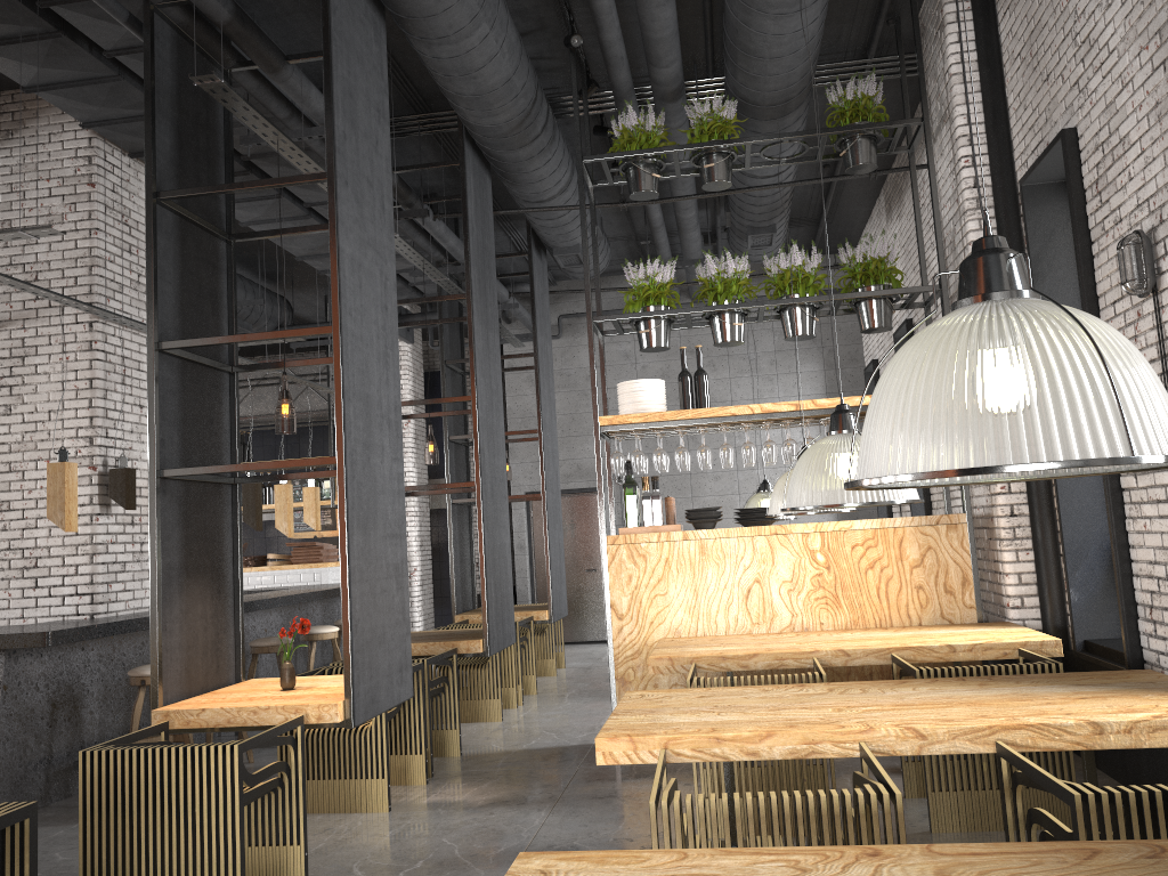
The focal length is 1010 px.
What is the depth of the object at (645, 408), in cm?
697.2
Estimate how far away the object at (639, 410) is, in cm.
697.2
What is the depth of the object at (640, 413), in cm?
696.8
